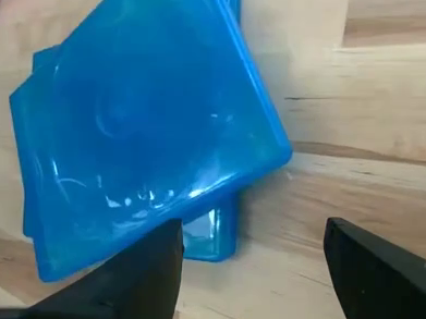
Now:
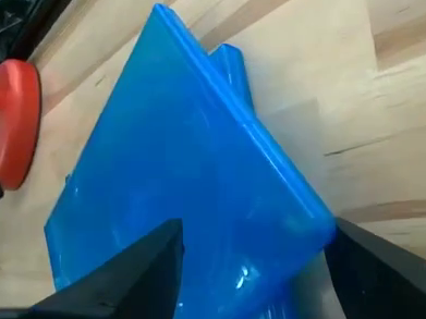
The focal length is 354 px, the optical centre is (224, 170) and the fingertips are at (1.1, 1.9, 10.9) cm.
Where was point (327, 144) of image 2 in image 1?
[290, 90]
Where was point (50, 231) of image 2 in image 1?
[17, 101]
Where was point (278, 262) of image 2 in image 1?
[240, 168]
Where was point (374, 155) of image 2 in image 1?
[319, 107]
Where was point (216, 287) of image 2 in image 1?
[186, 174]
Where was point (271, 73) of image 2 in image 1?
[262, 19]
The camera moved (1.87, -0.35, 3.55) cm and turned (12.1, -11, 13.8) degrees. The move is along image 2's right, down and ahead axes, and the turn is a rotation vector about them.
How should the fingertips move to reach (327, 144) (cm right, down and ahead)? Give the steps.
Same point in image 1: (290, 90)
Lens distortion: small
Corrected for the turn = (290, 90) rotated by (-12.1, 11, -13.8) degrees = (347, 142)
Shift in x = 347 − 327 = 20 px
Pixels from centre = 347 − 224 = 123 px
Depth = (focal length × move right − pixels from centre × move ahead) / shift = (354 × 1.87 − 123 × 3.55) / 20 = (661.98 − 436.65) / 20 = 225.33 / 20 = 11.3 cm
Right of the camera = (x − centre x) × depth / focal length = (327 − 224) × 11.3 / 354 = 3.3 cm
Down from the camera = (y − centre y) × depth / focal length = (144 − 170) × 11.3 / 354 = -0.8 cm
From the fingertips = (right, down, depth) − fingertips = (3.3, -0.8, 11.3) − (1.1, 1.9, 10.9) = (2.2, -2.7, 0.4) cm
Between the fingers? no
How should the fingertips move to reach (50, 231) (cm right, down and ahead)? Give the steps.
Same point in image 1: (17, 101)
Lens distortion: small
Corrected for the turn = (17, 101) rotated by (-12.1, 11, -13.8) degrees = (100, 218)
Shift in x = 100 − 50 = 50 px
Pixels from centre = 100 − 224 = -124 px
Depth = (focal length × move right − pixels from centre × move ahead) / shift = (354 × 1.87 − (-124) × 3.55) / 50 = (661.98 − (-440.2)) / 50 = 1102.18 / 50 = 22.0 cm
Right of the camera = (x − centre x) × depth / focal length = (50 − 224) × 22.0 / 354 = -10.8 cm
Down from the camera = (y − centre y) × depth / focal length = (231 − 170) × 22.0 / 354 = 3.8 cm
From the fingertips = (right, down, depth) − fingertips = (-10.8, 3.8, 22.0) − (1.1, 1.9, 10.9) = (-11.9, 1.9, 11.1) cm
Between the fingers? no
